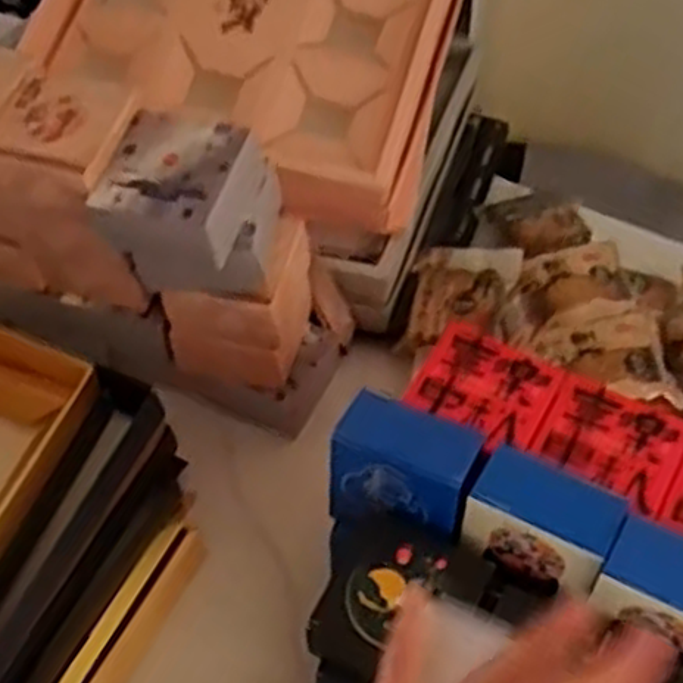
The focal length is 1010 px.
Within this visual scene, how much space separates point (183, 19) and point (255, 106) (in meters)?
0.094

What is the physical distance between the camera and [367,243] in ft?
2.706

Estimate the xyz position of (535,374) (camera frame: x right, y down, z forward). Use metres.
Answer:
(0.127, 0.022, 0.668)

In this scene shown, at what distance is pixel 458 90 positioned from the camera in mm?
950

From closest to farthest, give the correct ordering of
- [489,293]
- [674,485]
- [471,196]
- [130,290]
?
[674,485], [130,290], [489,293], [471,196]

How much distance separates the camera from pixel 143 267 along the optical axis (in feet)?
2.296

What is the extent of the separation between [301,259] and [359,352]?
12.4 cm

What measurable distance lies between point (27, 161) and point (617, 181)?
0.960m

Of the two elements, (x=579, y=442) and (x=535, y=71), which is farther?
(x=535, y=71)

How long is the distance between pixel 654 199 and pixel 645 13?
304mm

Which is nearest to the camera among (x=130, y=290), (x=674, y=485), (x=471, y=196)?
(x=674, y=485)

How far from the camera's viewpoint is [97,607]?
67.5cm

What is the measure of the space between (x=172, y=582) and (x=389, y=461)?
0.642 feet

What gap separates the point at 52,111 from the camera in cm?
67.9

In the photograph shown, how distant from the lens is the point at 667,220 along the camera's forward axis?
1.407 meters

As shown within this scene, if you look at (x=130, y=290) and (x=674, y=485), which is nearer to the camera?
(x=674, y=485)

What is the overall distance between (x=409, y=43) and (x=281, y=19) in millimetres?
108

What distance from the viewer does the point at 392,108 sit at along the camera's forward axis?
809 mm

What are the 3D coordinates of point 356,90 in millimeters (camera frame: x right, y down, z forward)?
(12, -202, 833)

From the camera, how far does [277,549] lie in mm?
790

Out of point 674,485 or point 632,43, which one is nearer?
point 674,485

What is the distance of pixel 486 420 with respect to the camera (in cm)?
64.8

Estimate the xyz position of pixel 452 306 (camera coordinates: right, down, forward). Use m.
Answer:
(0.089, -0.027, 0.821)
